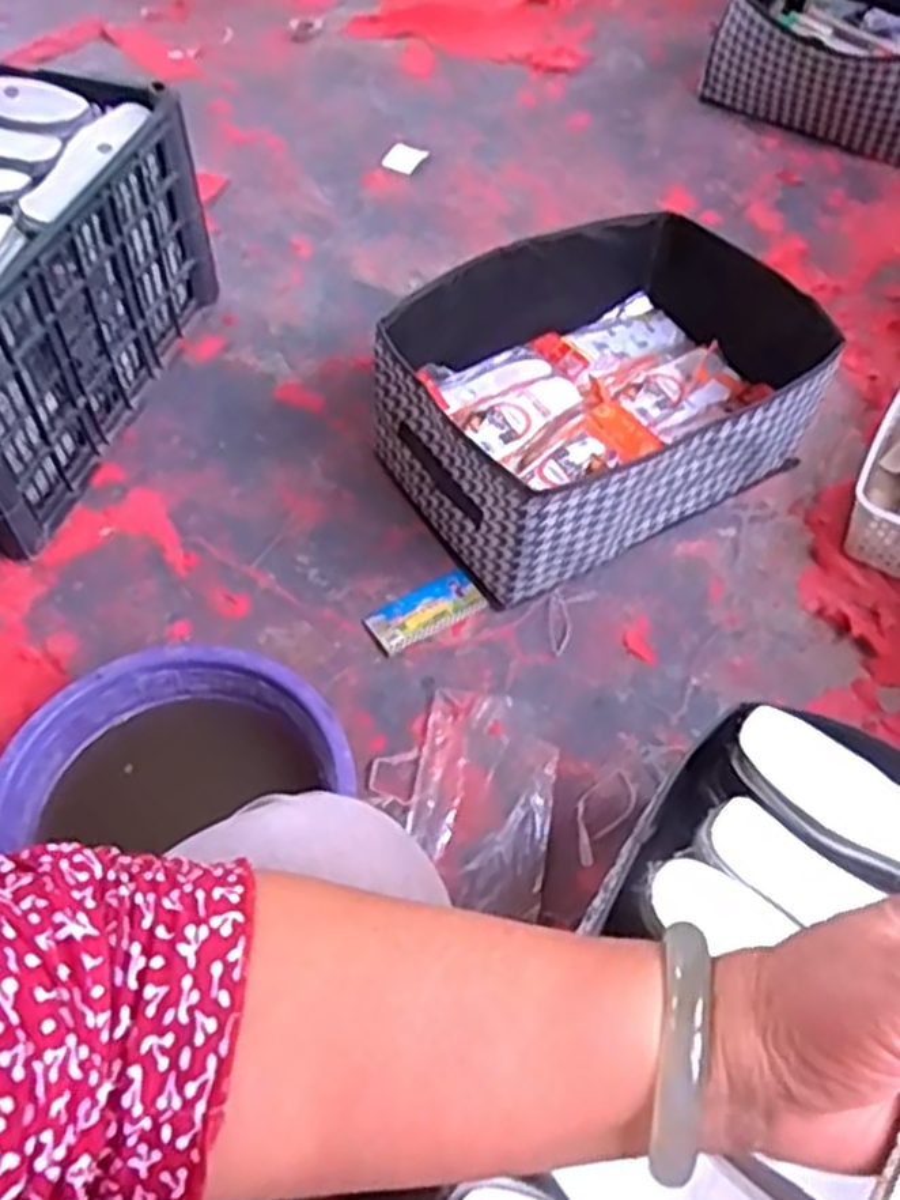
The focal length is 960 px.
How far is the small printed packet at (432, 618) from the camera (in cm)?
100.2
